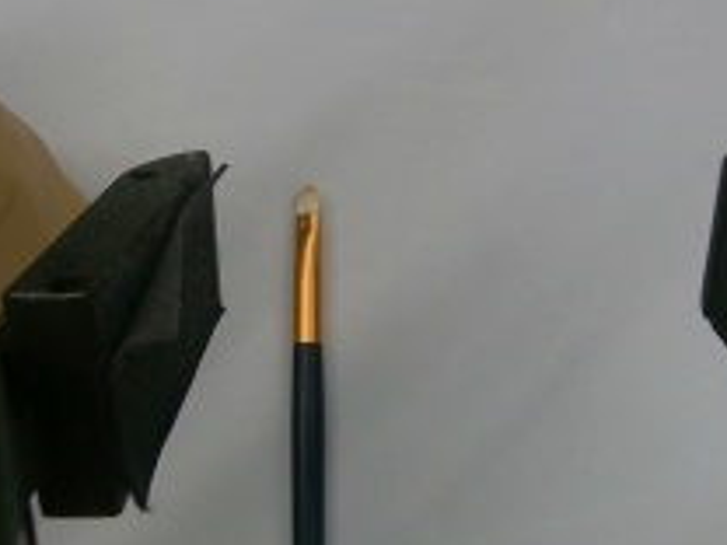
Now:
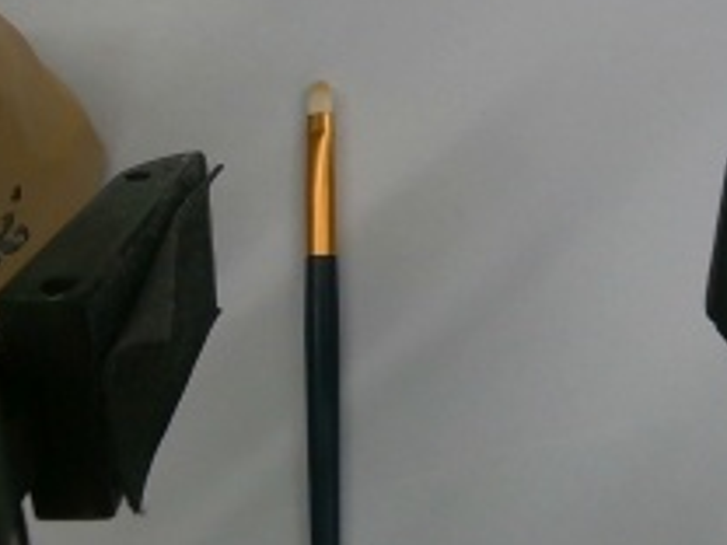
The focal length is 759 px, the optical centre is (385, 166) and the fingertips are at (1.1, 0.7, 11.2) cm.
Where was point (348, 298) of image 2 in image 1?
[334, 387]
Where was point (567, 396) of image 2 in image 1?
[552, 482]
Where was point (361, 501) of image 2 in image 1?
out of view
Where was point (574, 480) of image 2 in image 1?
out of view
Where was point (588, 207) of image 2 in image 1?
[567, 302]
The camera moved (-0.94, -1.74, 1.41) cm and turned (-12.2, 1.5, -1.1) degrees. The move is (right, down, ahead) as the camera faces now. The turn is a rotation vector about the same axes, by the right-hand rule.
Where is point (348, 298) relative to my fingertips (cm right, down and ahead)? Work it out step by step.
Match in image 1: (334, 387)
Lens distortion: small
With the camera's turn undone = (334, 387) rotated by (12.2, -1.5, 1.1) degrees = (314, 219)
Shift in y = 219 - 298 = -79 px
Pixels from centre = 219 - 166 = 53 px
Depth = (focal length * move down - pixels from centre * move ahead) / shift = (759 * (-1.74) - 53 * 1.41) / (-79) = (-1320.66 - 74.73) / (-79) = -1395.39 / (-79) = 17.7 cm
Right of the camera = (x - centre x) * depth / focal length = (348 - 385) * 17.7 / 759 = -0.9 cm
Down from the camera = (y - centre y) * depth / focal length = (298 - 166) * 17.7 / 759 = 3.1 cm
From the fingertips = (right, down, depth) - fingertips = (-0.9, 3.1, 17.7) - (1.1, 0.7, 11.2) = (-2.0, 2.4, 6.5) cm
Between the fingers? no
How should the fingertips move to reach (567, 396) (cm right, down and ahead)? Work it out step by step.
Match in image 1: (552, 482)
Lens distortion: small
With the camera's turn undone = (552, 482) rotated by (12.2, -1.5, 1.1) degrees = (517, 307)
Shift in y = 307 - 396 = -89 px
Pixels from centre = 307 - 166 = 141 px
Depth = (focal length * move down - pixels from centre * move ahead) / shift = (759 * (-1.74) - 141 * 1.41) / (-89) = (-1320.66 - 198.81) / (-89) = -1519.47 / (-89) = 17.1 cm
Right of the camera = (x - centre x) * depth / focal length = (567 - 385) * 17.1 / 759 = 4.1 cm
Down from the camera = (y - centre y) * depth / focal length = (396 - 166) * 17.1 / 759 = 5.2 cm
From the fingertips = (right, down, depth) - fingertips = (4.1, 5.2, 17.1) - (1.1, 0.7, 11.2) = (3.0, 4.5, 5.9) cm
Between the fingers? no
